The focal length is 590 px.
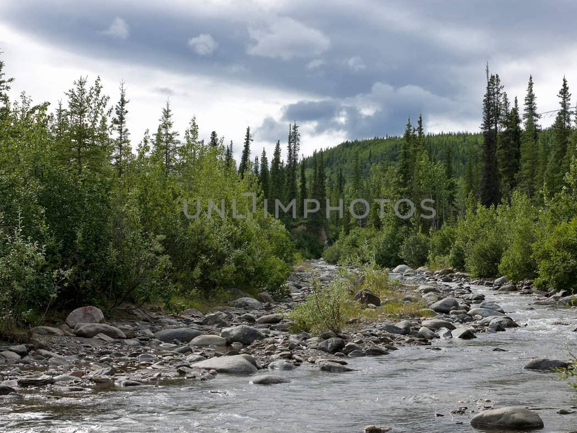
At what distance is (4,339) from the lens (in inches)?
562

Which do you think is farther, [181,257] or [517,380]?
[181,257]

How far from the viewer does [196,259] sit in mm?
25275

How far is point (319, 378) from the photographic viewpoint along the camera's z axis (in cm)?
1266

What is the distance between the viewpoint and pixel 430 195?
247 ft

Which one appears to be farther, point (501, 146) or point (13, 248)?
point (501, 146)

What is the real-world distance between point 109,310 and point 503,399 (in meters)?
12.7

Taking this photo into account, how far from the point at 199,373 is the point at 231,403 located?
262cm

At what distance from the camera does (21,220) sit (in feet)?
52.4

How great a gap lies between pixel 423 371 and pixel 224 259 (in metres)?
14.6

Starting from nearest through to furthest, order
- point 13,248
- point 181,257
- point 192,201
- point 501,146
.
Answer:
point 13,248 < point 181,257 < point 192,201 < point 501,146

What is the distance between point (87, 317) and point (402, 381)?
9.80 meters

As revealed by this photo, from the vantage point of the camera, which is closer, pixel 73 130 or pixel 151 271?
pixel 151 271

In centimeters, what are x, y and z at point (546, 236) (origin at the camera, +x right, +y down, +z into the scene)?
(1453, 111, 3266)

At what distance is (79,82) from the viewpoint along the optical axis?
98.4ft

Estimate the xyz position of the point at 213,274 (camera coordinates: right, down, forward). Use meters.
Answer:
(-3.22, 2.48, 25.56)

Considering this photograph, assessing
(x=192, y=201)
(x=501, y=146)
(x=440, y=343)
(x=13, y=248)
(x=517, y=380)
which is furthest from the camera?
(x=501, y=146)

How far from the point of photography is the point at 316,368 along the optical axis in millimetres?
13788

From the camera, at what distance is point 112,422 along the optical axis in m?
8.84

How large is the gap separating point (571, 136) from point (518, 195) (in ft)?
81.6

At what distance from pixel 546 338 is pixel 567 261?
13.5 meters

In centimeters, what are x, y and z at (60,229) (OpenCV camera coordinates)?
(-680, 39, 1776)

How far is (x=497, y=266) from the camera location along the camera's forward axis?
4154cm
